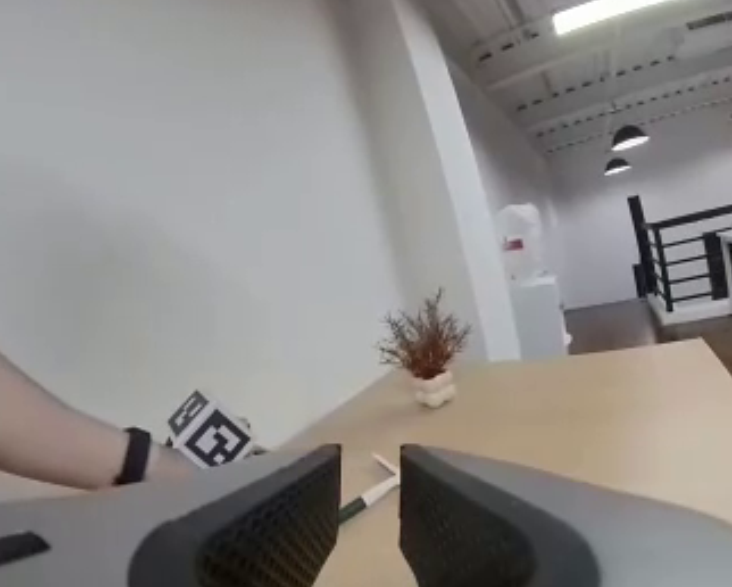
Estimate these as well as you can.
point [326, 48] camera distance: 121.3cm
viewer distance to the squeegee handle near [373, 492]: 52.0cm
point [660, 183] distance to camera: 417.3cm
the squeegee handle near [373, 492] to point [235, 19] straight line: 132.0cm
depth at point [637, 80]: 325.1cm
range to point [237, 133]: 87.5cm
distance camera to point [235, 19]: 87.0cm
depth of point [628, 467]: 42.6cm
